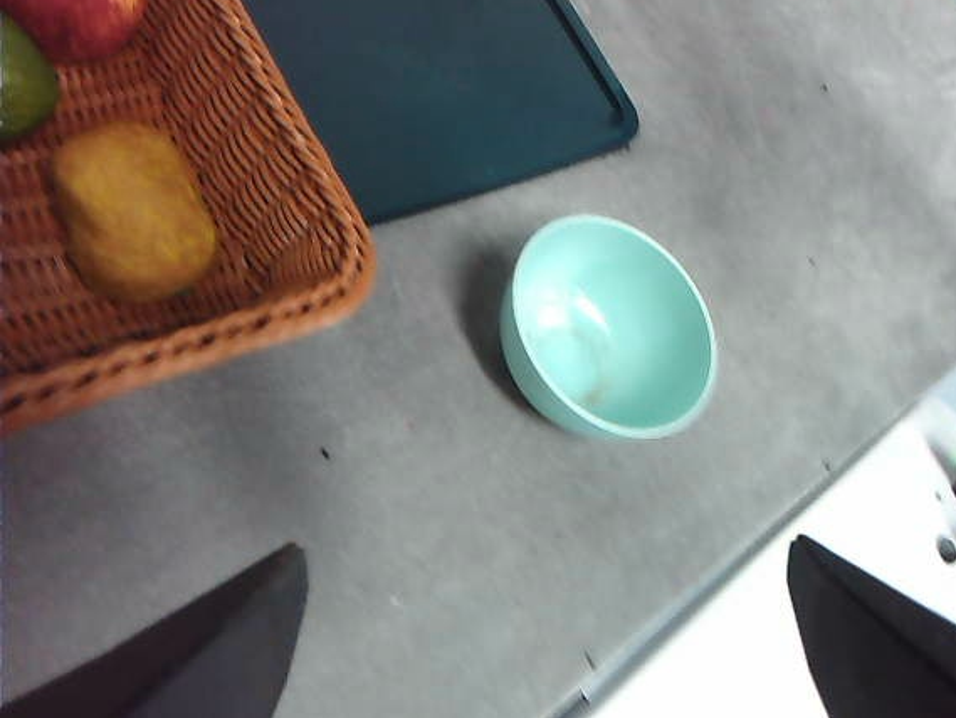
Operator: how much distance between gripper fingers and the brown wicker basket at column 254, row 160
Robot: The gap is 27.9 cm.
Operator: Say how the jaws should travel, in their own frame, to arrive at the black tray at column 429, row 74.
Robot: It's 7.3 cm to the left, 8.0 cm up and 38.3 cm forward.
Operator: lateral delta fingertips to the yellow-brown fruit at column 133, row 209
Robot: Best guess: 16.1 cm to the left.
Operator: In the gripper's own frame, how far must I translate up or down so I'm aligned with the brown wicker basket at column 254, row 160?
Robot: You'd move 4.2 cm up.
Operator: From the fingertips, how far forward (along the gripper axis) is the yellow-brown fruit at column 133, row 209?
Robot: Roughly 19.4 cm.
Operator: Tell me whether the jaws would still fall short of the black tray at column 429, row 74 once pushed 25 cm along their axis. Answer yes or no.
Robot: yes
